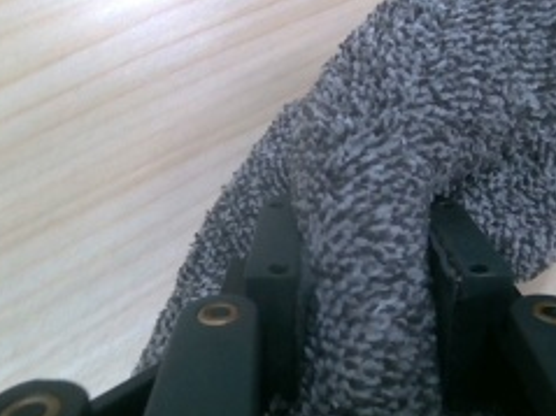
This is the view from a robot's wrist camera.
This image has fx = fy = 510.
Prompt: What distance separates the spot at pixel (129, 266) from the camera? (Unit: cm)
Response: Approximately 13.1 cm.

Prompt: How far is it from the spot at pixel (522, 36) over to the spot at pixel (75, 40)? (Unit: cm)
Response: Approximately 13.2 cm.

Prompt: Does this frame include the grey terry cloth? Reply YES or NO.
Response: YES.

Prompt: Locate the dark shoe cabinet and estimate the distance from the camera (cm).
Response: No dark shoe cabinet in view.

